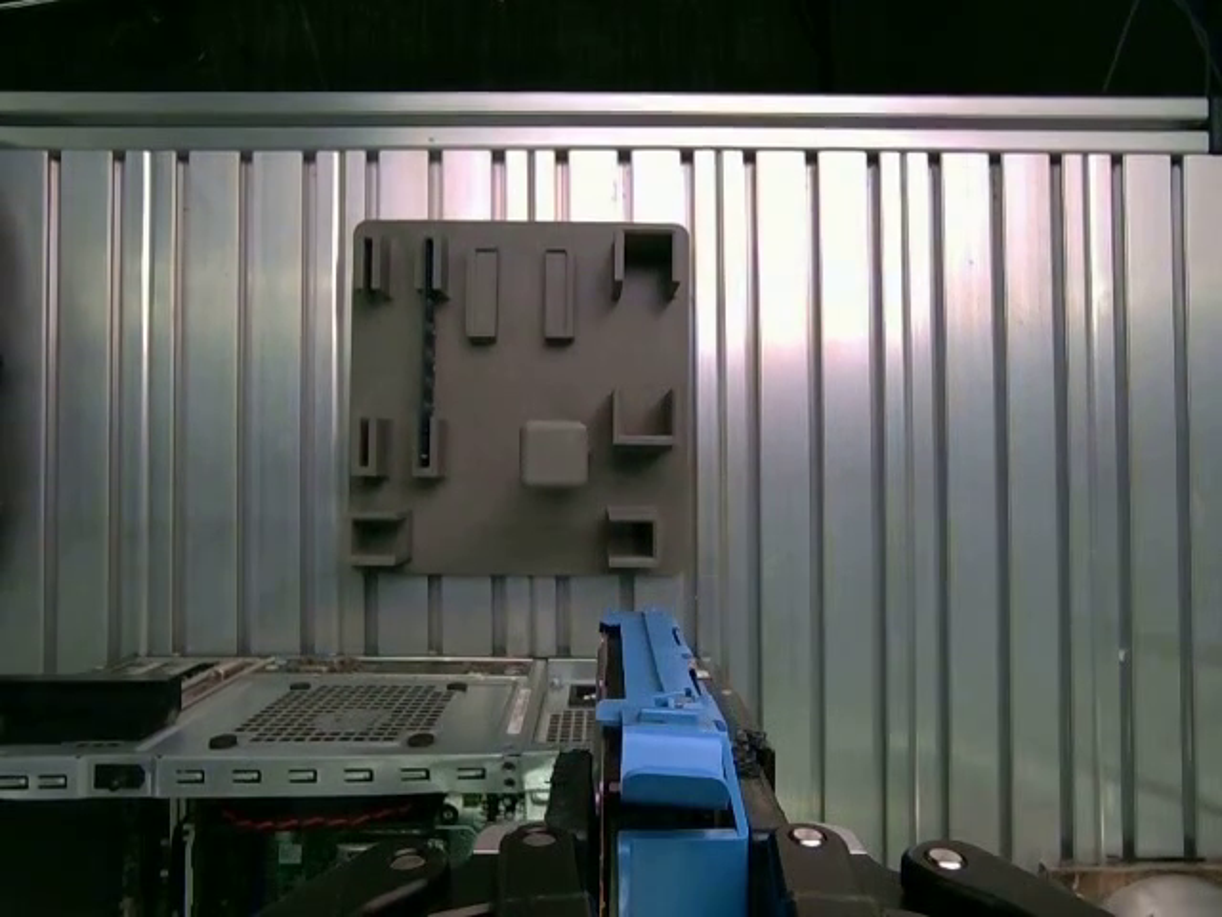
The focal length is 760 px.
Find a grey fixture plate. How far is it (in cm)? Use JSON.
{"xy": [508, 365], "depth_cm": 45.8}
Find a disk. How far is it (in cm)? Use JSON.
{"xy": [659, 715], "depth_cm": 13.6}
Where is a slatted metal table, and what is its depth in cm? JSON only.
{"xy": [917, 478], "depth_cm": 47.4}
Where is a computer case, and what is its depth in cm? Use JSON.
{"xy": [344, 715], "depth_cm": 34.4}
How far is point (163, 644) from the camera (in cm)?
46.0
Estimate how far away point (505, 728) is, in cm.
32.9
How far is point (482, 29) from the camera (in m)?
1.273
